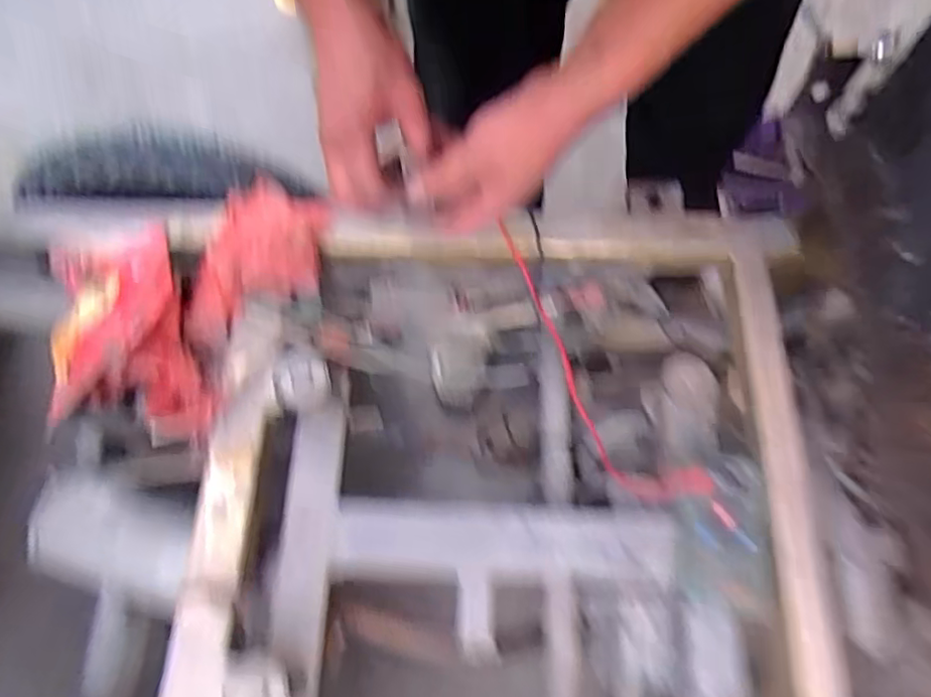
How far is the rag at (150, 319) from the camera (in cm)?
52.4
